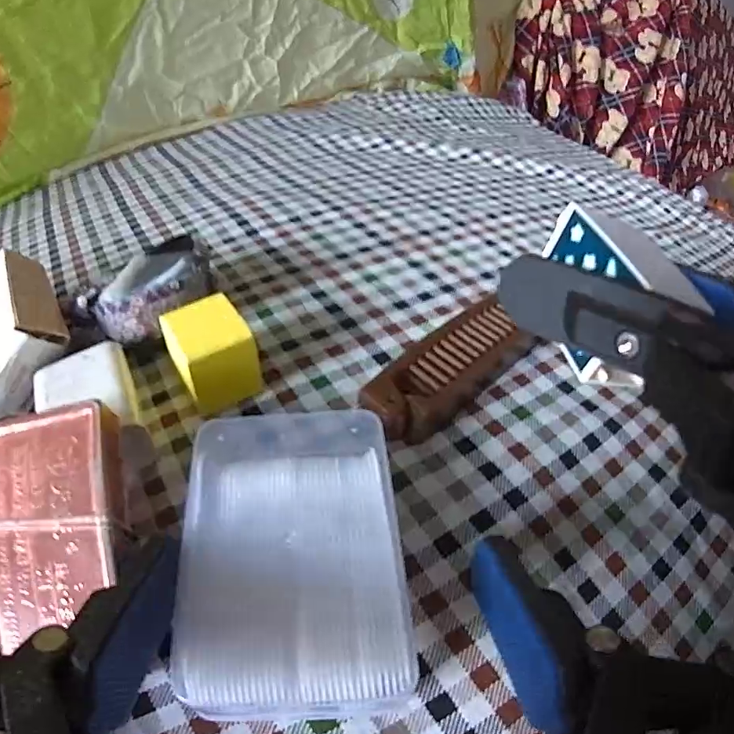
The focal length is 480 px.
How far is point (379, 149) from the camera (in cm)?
34.4
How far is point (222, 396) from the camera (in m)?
0.160
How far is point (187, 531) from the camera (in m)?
0.111
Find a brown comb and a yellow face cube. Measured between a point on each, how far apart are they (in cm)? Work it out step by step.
Brown comb: at (439, 373), depth ≈ 15.8 cm
Yellow face cube: at (208, 338), depth ≈ 14.8 cm
Offset across the image ≈ 7.6 cm
Depth offset = 15.8 - 14.8 = 1.0 cm
Total distance = √(offset across the image² + depth offset²) = √(7.6² + 1.0²) = 7.7 cm
